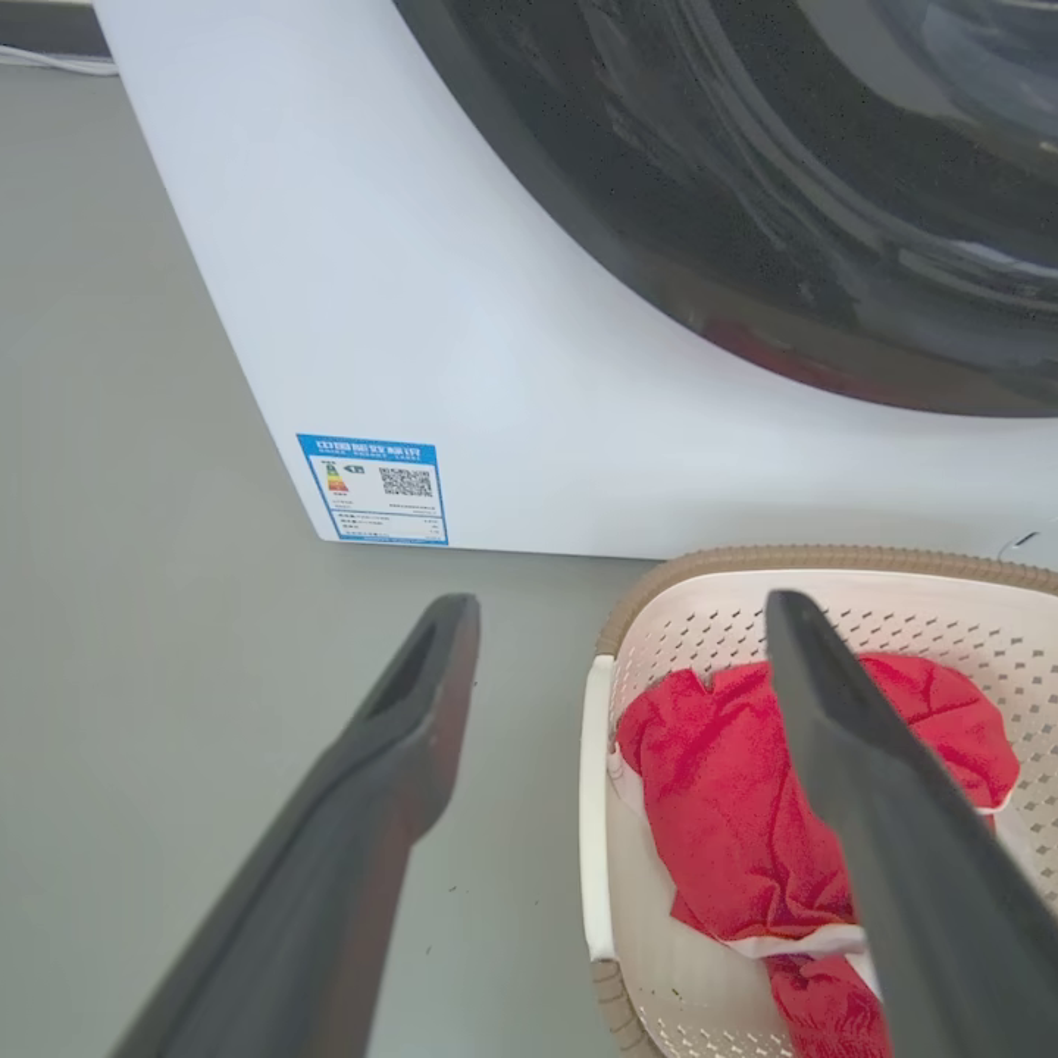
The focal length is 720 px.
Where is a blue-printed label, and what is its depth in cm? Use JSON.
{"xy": [378, 475], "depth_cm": 39.5}
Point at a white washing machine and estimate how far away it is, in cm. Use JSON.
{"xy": [985, 276], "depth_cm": 24.7}
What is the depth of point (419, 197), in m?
0.24
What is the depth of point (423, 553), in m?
0.47
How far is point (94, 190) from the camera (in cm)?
58.9
